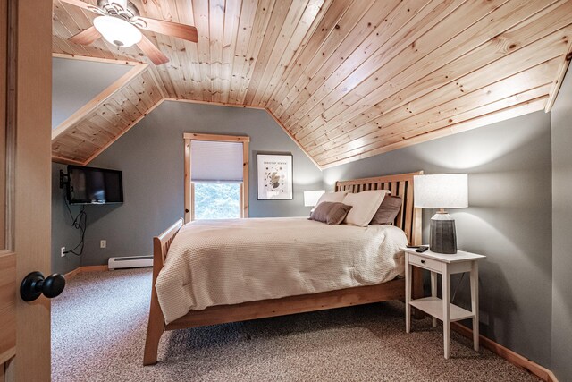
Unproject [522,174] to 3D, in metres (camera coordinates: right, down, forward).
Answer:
(1.57, -0.11, 1.68)

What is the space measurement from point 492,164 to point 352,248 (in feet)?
3.96

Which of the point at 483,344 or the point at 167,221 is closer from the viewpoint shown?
the point at 483,344

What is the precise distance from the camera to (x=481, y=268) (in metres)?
1.95

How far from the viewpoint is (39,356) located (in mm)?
579

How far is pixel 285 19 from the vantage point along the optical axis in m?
2.20

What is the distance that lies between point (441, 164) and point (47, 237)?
265 centimetres

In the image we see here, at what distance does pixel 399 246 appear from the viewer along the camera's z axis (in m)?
2.26

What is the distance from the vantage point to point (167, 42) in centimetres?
258

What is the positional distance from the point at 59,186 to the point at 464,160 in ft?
14.7

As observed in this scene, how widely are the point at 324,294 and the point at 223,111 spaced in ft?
11.4

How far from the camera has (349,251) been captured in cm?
209

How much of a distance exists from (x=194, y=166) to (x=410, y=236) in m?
3.40

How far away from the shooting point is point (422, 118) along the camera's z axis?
2.40 metres

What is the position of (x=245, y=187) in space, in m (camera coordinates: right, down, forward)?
(-0.71, -0.06, 4.43)

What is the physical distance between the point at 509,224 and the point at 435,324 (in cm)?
103

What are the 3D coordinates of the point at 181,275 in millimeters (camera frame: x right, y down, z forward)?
(-684, 552, 1664)

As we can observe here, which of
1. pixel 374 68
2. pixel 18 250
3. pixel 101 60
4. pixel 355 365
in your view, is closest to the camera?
pixel 18 250

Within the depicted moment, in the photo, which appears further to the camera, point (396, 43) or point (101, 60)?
point (101, 60)

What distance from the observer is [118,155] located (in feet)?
12.7

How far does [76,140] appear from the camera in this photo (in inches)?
124

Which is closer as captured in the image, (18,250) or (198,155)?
(18,250)

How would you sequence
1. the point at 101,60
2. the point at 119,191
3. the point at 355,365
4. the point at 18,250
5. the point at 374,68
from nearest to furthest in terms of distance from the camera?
the point at 18,250 < the point at 355,365 < the point at 374,68 < the point at 101,60 < the point at 119,191
